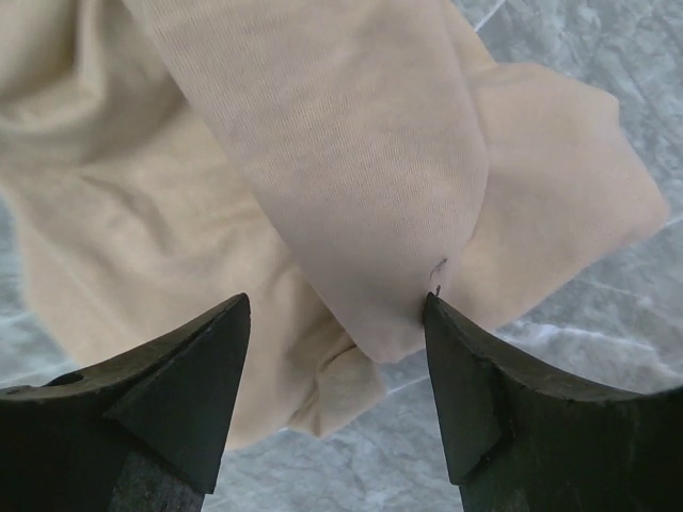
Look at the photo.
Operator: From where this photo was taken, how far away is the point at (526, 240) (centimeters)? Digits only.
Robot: 19.4
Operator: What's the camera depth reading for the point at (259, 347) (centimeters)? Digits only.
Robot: 21.5
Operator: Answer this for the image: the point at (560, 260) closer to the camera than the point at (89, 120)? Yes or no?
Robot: No
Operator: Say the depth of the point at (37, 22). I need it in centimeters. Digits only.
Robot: 13.6
